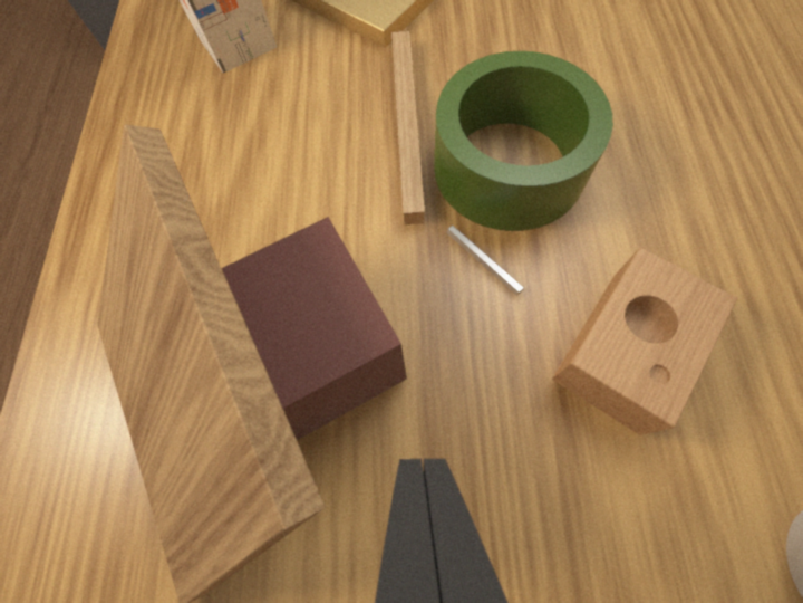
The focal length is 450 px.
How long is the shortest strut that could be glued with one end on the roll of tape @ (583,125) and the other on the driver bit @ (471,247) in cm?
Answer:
1.1
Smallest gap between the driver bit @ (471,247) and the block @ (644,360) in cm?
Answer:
4.0
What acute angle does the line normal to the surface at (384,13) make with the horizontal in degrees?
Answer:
90
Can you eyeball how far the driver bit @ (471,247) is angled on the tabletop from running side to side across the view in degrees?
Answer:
48
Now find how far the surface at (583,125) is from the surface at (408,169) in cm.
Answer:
10.9
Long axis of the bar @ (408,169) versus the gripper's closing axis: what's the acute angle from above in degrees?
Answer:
88
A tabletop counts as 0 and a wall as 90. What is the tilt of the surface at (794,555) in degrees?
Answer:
89
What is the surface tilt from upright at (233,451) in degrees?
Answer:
38
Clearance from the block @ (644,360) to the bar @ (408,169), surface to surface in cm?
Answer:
11.7
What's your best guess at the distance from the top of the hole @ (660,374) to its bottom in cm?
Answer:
0.3
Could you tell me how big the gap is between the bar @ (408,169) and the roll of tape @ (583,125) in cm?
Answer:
1.0
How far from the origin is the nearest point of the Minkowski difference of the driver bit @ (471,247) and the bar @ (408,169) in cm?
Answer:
1.6
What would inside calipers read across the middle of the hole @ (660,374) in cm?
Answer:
1.0
